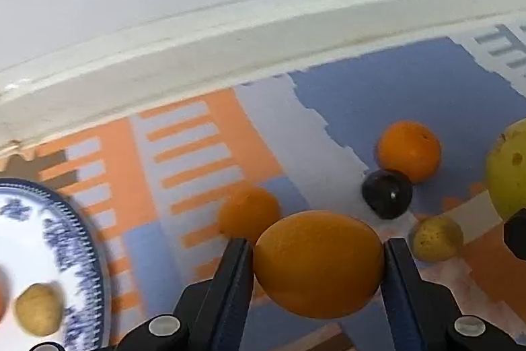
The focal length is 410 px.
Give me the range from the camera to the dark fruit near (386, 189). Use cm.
~22.9 cm

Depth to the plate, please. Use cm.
~21.0 cm

